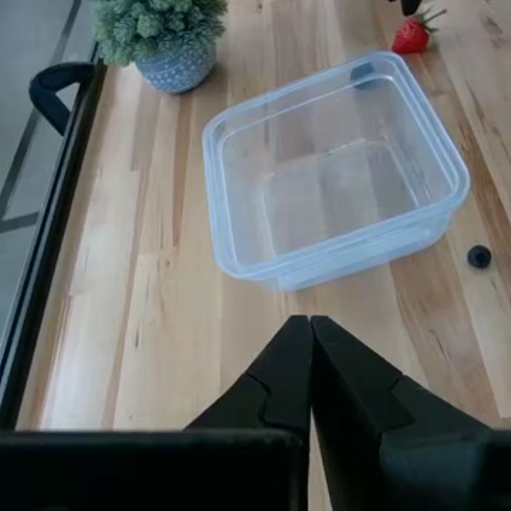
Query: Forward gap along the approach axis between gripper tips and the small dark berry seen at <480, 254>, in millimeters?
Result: 193mm
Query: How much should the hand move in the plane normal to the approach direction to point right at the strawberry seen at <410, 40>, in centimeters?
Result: 11.6cm to the right, then 10.2cm up
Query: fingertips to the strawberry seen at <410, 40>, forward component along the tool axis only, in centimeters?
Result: 37.6cm
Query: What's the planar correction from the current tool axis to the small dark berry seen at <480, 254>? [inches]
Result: 5.0in to the right, then 1.8in down
